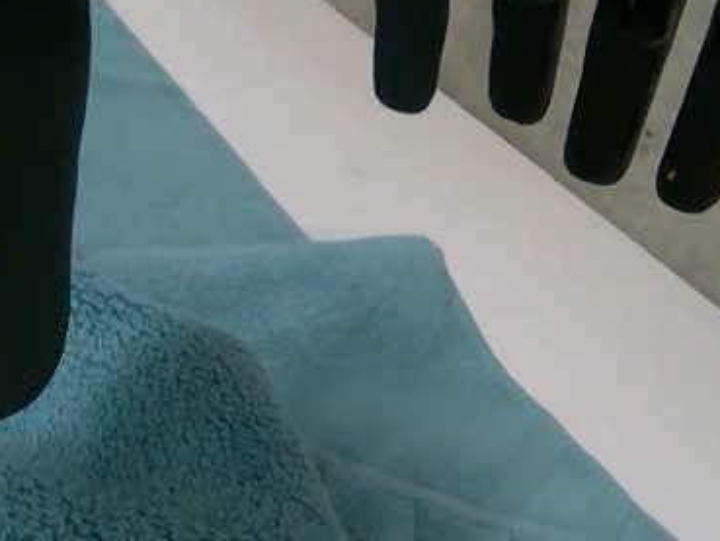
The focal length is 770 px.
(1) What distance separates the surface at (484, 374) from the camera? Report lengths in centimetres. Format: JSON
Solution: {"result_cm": 35.3}
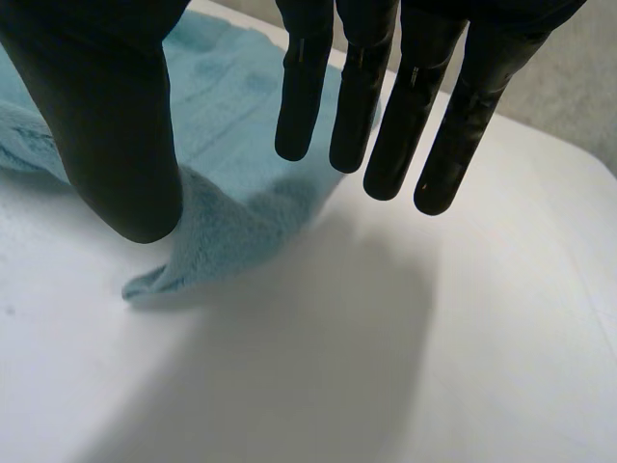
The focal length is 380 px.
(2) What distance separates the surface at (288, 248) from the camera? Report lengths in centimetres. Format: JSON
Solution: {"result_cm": 17.4}
